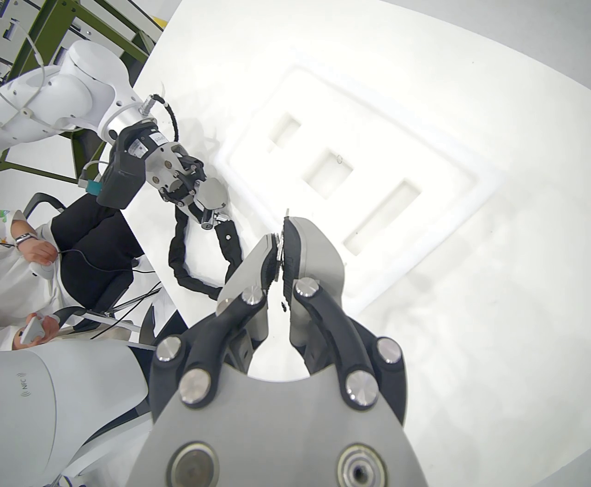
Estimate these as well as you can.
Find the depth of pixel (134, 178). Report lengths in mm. 239 mm.
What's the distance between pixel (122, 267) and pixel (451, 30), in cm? Just about 97.3 cm.
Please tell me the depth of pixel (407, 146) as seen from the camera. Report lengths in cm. 22.4 cm from the camera.
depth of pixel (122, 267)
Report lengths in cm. It's roughly 73.1 cm from the lens.
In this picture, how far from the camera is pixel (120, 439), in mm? It's about 381 mm away.
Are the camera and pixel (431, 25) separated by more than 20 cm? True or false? True.
